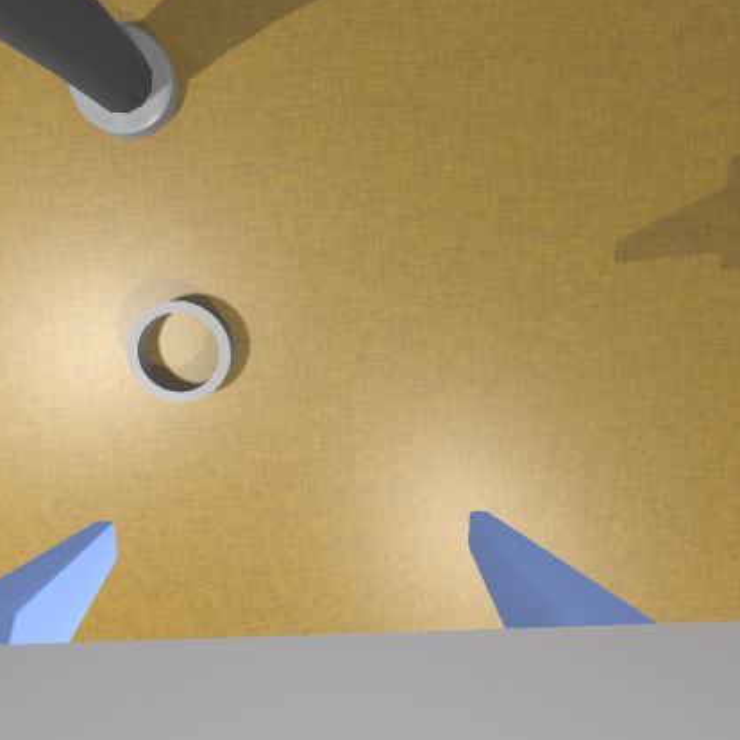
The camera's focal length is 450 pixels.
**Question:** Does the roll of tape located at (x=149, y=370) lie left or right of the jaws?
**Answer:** left

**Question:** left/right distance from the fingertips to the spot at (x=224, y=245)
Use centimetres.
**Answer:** 8.2 left

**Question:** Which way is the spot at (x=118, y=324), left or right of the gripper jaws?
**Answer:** left

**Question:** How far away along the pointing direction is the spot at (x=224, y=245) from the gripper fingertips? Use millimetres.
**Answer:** 322

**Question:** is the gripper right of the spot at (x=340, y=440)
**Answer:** no

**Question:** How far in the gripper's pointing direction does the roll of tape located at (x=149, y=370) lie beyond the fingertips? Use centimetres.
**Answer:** 31.0

